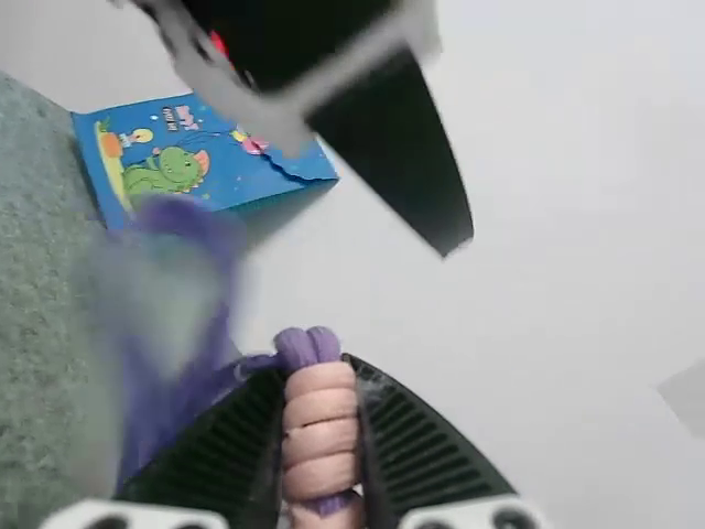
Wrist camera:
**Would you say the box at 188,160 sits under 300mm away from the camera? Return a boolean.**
False

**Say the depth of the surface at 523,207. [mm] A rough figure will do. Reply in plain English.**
I'd estimate 531mm.

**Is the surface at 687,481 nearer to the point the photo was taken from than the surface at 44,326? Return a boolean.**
False

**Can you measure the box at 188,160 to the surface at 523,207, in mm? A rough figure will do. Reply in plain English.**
My estimate is 379mm.

